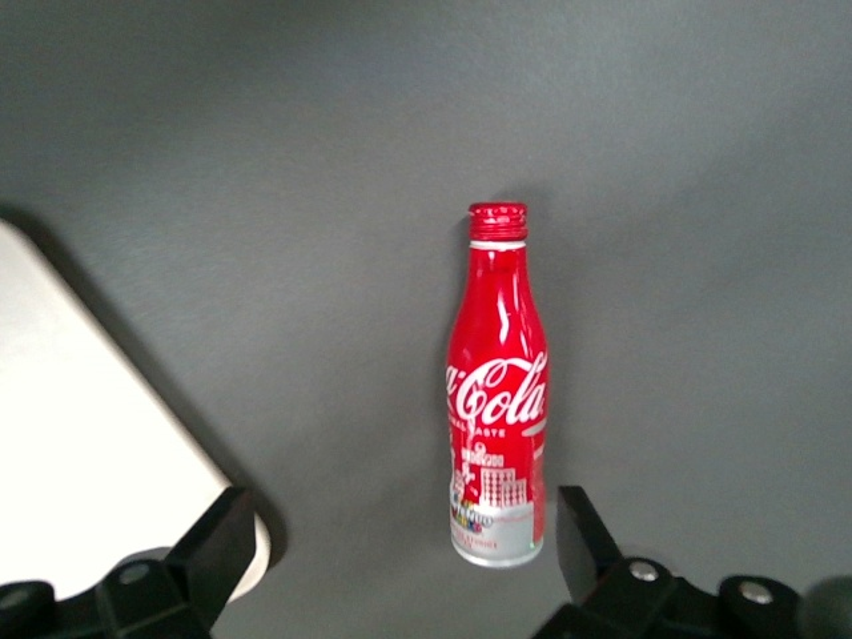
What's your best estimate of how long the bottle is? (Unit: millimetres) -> 181 mm
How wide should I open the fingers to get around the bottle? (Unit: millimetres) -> 49 mm
